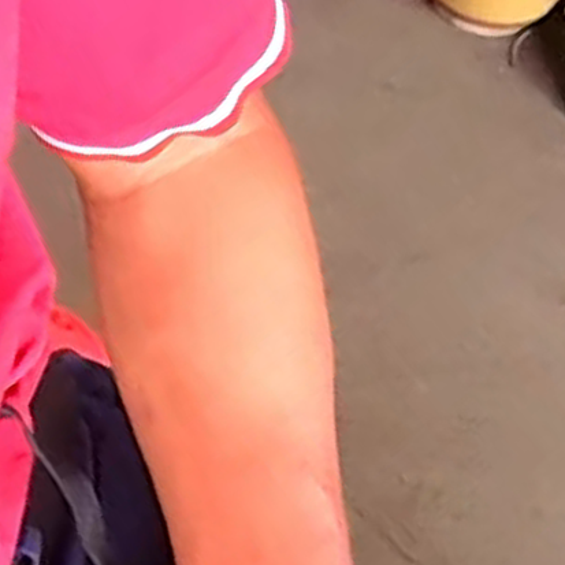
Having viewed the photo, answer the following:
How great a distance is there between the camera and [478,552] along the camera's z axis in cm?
107.8

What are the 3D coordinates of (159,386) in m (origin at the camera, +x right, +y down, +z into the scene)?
(-0.048, 0.041, 0.386)

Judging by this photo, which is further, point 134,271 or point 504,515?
point 504,515

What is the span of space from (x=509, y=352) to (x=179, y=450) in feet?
3.019

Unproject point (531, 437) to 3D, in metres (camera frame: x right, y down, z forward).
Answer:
(0.296, 0.184, 1.161)

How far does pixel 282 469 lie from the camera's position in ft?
1.210

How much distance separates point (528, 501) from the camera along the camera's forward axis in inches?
43.83

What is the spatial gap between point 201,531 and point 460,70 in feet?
4.308

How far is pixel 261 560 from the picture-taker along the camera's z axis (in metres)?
0.361

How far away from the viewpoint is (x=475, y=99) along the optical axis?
1.542 meters

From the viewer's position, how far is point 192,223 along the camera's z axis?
0.381 m

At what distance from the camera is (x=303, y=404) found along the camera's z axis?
1.239 ft

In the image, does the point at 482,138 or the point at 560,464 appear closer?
the point at 560,464

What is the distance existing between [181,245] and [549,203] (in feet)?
3.649

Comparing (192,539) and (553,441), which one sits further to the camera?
(553,441)

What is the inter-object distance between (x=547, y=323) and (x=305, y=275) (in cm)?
94.5

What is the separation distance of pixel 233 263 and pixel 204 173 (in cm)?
3.7

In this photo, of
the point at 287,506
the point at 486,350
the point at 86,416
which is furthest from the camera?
the point at 486,350

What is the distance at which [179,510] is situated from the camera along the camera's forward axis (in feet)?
1.257

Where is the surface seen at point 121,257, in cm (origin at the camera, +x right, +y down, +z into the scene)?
(-6.4, -1.0, 39.5)

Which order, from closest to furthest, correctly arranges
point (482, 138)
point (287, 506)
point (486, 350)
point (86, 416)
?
point (287, 506), point (86, 416), point (486, 350), point (482, 138)

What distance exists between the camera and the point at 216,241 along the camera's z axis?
1.250ft

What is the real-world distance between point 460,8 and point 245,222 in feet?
4.237
